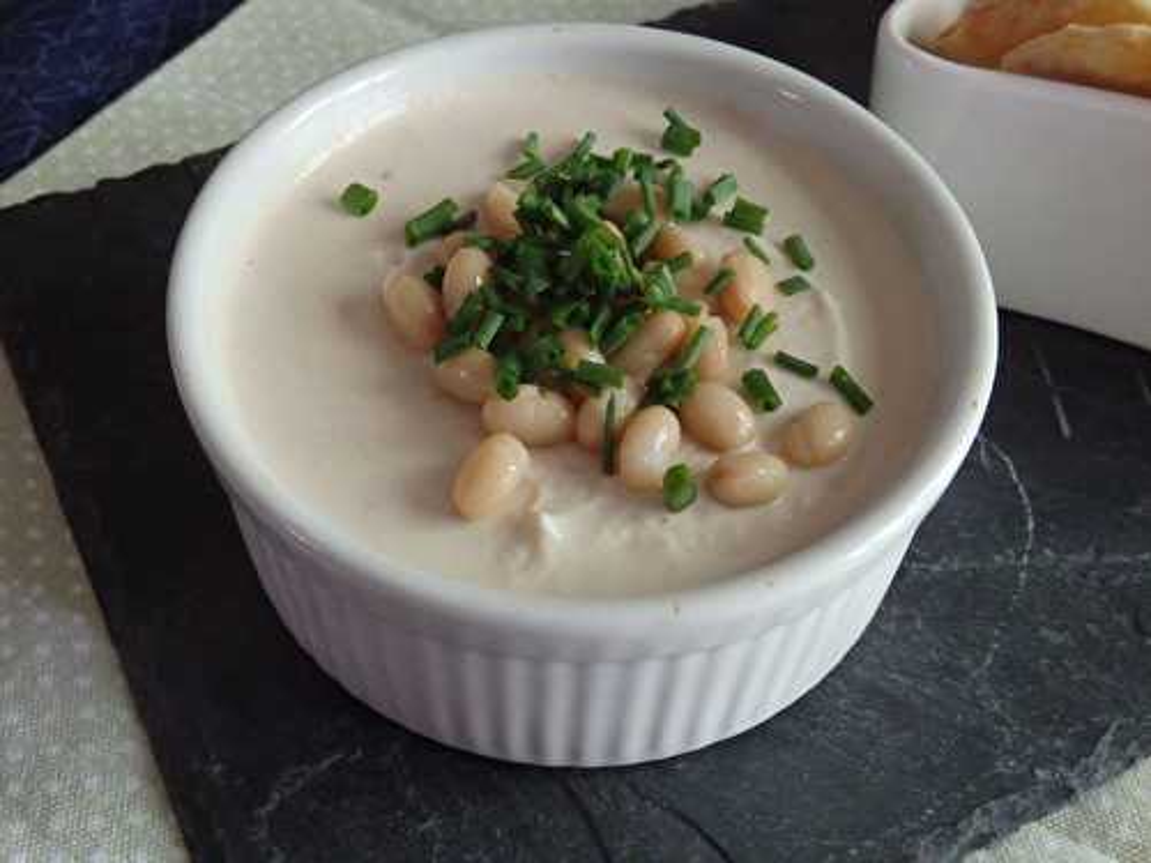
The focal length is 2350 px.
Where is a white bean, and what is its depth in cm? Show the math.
Position in the image: (530, 417)
Endpoints: (482, 410), (574, 422)
Size in the image = sqrt((574 - 482)**2 + (422 - 410)**2) = 93 px
Real size ~ 1.1 cm
Depth = focal length * real size / size in the image = 2350 * 1.1 / 93 = 27.8 cm
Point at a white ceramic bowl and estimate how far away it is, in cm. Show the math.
Position in the image: (569, 640)
Endpoints: (417, 730), (804, 81)
Size in the image = sqrt((804 - 417)**2 + (730 - 81)**2) = 756 px
Real size ~ 8.7 cm
Depth = focal length * real size / size in the image = 2350 * 8.7 / 756 = 27.0 cm
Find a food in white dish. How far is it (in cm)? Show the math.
Position in the image: (551, 422)
Endpoints: (219, 332), (931, 367)
Size in the image = sqrt((931 - 219)**2 + (367 - 332)**2) = 713 px
Real size ~ 8.3 cm
Depth = focal length * real size / size in the image = 2350 * 8.3 / 713 = 27.4 cm
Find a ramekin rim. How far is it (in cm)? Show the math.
Position in the image: (597, 611)
Endpoints: (176, 355), (977, 431)
Size in the image = sqrt((977 - 176)**2 + (431 - 355)**2) = 805 px
Real size ~ 8.8 cm
Depth = focal length * real size / size in the image = 2350 * 8.8 / 805 = 25.7 cm
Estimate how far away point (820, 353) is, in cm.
28.4
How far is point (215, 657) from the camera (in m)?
0.294
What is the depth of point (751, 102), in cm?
32.1
